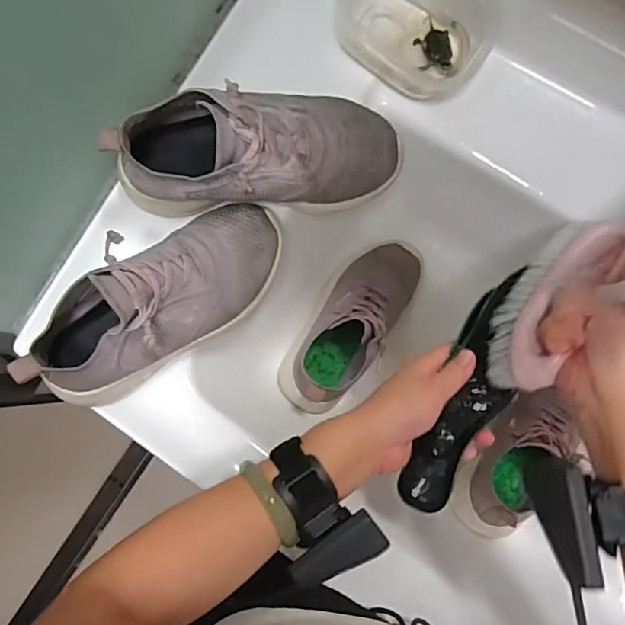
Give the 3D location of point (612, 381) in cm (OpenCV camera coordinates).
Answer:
(17.9, 4.4, 32.2)

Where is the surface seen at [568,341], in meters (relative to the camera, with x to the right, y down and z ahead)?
(0.167, 0.021, 0.352)

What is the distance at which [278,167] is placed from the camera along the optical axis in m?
0.383

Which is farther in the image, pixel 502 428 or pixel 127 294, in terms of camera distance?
pixel 502 428

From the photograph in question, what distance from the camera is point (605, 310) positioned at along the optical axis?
1.108ft

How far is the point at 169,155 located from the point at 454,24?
0.264m

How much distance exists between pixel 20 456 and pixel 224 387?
1.185 metres

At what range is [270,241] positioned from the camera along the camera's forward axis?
411 millimetres

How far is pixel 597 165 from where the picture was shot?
463 mm

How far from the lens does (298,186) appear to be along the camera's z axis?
39.9 centimetres

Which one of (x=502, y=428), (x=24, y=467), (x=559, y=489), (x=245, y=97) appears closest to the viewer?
(x=559, y=489)

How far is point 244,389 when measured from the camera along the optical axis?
20.23 inches

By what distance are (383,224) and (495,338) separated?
210 mm

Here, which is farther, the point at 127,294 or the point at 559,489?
the point at 127,294

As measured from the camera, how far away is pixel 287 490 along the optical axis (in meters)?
0.320

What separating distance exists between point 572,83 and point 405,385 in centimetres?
28.6

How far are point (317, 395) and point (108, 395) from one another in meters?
0.191

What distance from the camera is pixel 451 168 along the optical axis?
49.9 centimetres

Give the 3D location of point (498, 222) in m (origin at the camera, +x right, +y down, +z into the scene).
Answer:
(0.179, -0.086, 0.527)

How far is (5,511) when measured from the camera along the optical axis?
4.395 feet

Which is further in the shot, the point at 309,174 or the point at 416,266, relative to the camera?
the point at 416,266

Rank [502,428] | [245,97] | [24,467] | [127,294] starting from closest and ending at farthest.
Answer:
[127,294] → [245,97] → [502,428] → [24,467]

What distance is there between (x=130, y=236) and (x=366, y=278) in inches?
9.38
